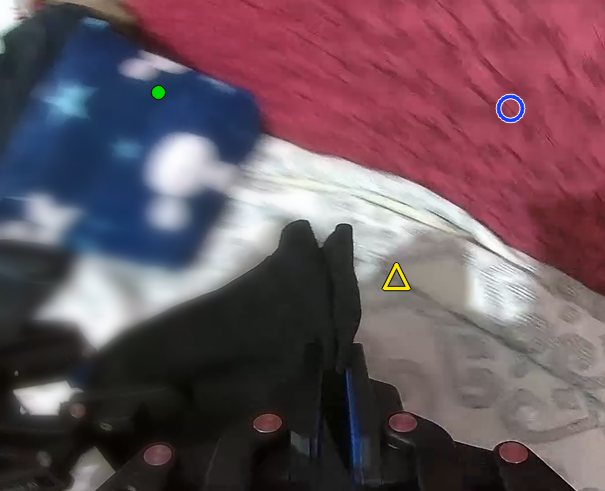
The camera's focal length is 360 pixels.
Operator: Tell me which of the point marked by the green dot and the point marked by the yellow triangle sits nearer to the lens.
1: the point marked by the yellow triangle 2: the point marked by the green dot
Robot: 1: the point marked by the yellow triangle
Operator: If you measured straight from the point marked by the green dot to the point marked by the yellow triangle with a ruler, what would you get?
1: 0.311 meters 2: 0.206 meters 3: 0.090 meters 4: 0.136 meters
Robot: 1: 0.311 meters
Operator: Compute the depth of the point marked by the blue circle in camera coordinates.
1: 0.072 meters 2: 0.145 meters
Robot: 2: 0.145 meters
